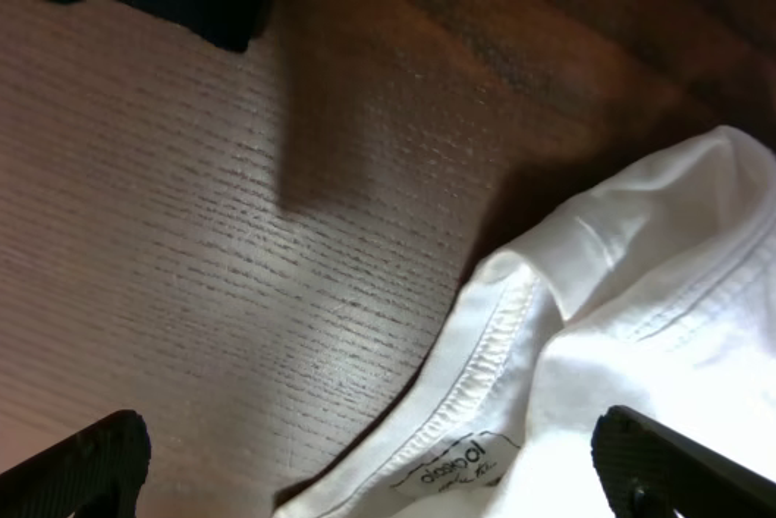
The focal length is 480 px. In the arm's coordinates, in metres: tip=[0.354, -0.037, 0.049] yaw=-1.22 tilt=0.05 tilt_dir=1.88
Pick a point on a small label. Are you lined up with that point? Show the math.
Small label: pixel (471, 464)
Going straight down, the gripper lands at: (378, 289)
Gap right in the image ≈ 0.035 m
Gap up in the image ≈ -0.068 m
Image right, in the arm's axes = (cos(yaw), sin(yaw)) = (cos(-1.22), sin(-1.22)) = (0.344, -0.939)
Image up, in the arm's axes = (-sin(yaw), cos(yaw)) = (0.939, 0.344)
Move = gap right × image right + gap up × image up = 0.035 × (0.344, -0.939) + (-0.068) × (0.939, 0.344) = (-0.052, -0.056) m
Goal = tip + move = (0.354, -0.037) + (-0.052, -0.056) = (0.302, -0.093) m
Length of the move = √((-0.052)² + (-0.056)²) = 0.076 m
Lined up (within 0.02 m)? 0.076 ≥ 0.02, so no
